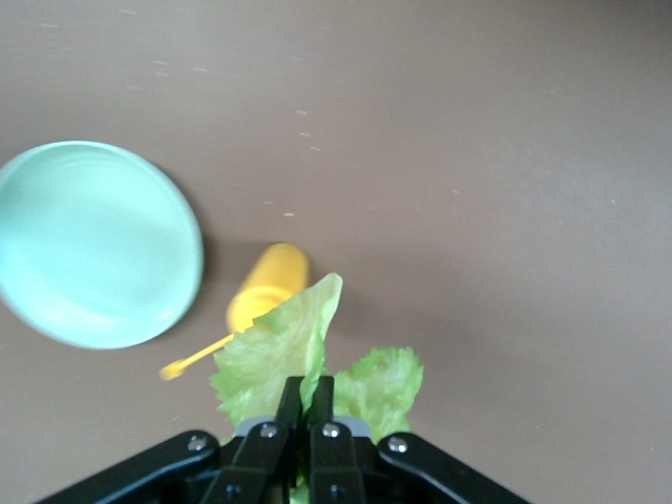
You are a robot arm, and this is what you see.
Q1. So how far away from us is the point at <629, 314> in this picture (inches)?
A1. 17.0 inches

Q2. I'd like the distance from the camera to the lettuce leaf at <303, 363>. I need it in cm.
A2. 17.3 centimetres

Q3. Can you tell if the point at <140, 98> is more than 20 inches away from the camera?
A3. nope

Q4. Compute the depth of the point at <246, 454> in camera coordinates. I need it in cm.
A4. 10.6 centimetres

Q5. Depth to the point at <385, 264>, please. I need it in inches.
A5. 16.1 inches

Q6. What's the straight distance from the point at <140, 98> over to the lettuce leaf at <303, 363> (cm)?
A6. 31.6 centimetres

